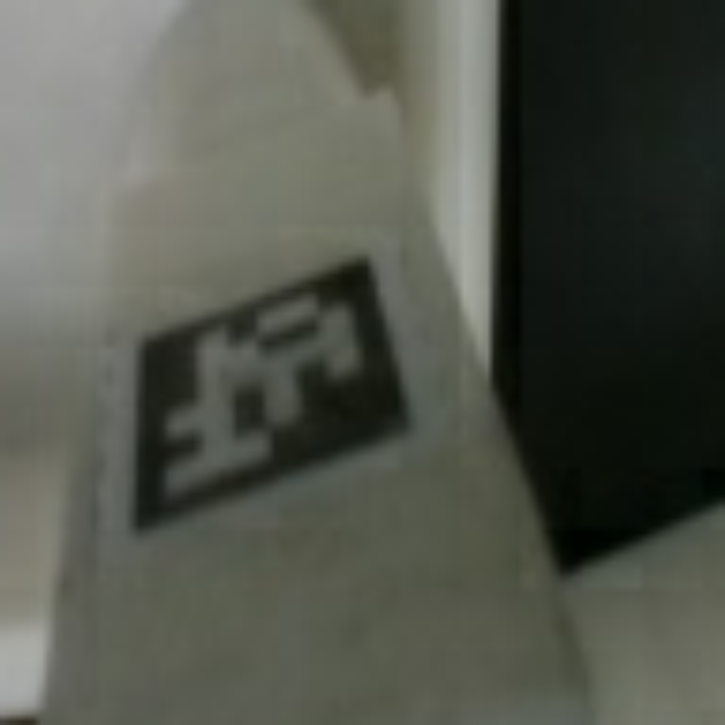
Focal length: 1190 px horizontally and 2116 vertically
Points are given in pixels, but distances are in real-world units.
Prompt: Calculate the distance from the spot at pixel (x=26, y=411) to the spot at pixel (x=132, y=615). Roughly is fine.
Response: Approximately 10 centimeters.

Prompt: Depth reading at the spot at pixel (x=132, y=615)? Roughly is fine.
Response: I'd say 7 centimeters.

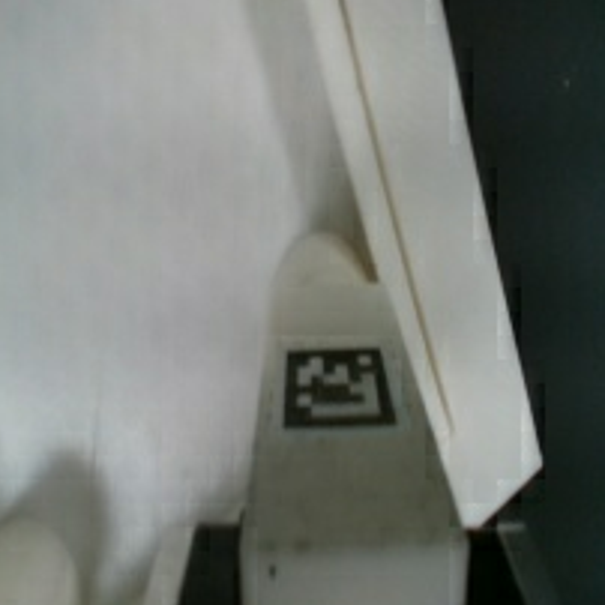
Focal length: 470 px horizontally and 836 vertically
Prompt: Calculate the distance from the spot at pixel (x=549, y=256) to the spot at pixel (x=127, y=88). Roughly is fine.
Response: Approximately 14 centimeters.

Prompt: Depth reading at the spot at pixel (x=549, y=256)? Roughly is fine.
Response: I'd say 16 centimeters.

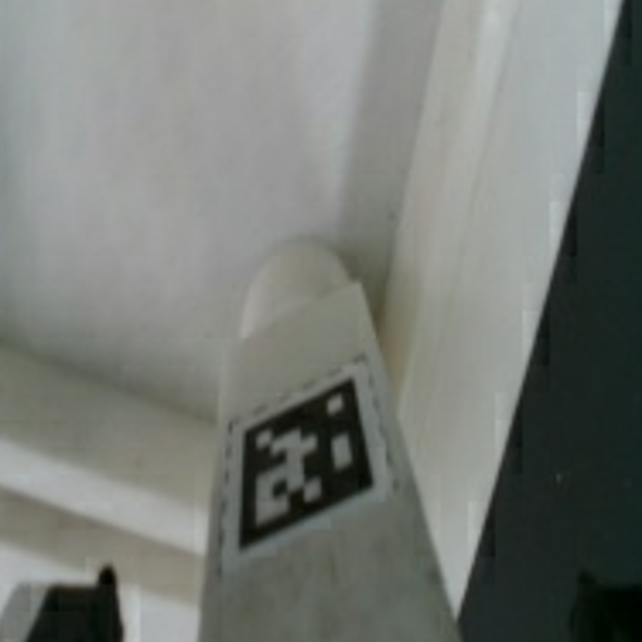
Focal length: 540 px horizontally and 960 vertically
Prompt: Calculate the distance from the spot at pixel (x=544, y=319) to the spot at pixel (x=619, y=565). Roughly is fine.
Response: Approximately 6 centimeters.

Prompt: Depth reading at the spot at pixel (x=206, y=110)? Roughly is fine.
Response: I'd say 13 centimeters.

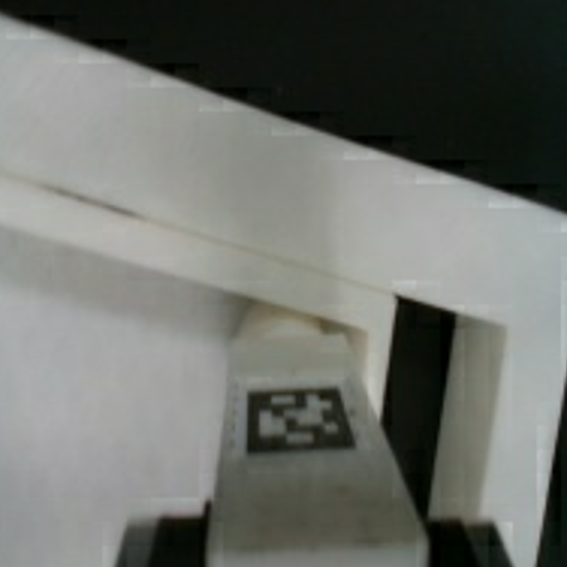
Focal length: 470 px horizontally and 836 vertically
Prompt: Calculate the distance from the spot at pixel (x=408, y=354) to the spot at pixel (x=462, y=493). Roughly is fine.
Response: Approximately 3 centimeters.

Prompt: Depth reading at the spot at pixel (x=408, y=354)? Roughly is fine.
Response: I'd say 17 centimeters.

